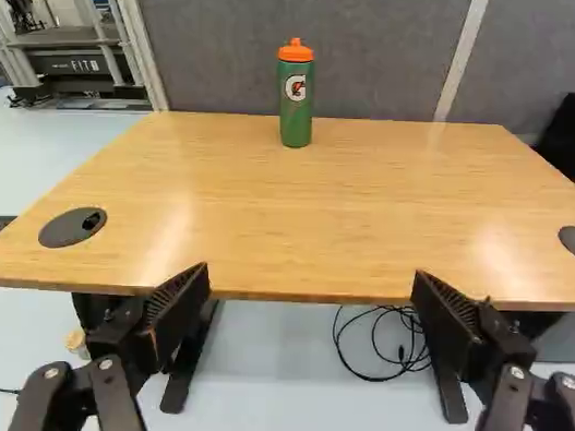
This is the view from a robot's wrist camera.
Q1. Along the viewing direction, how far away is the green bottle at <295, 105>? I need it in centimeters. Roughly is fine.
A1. 56 centimetres

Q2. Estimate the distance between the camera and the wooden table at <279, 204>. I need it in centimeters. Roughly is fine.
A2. 46 centimetres

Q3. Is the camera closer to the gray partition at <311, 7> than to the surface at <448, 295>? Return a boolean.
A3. False

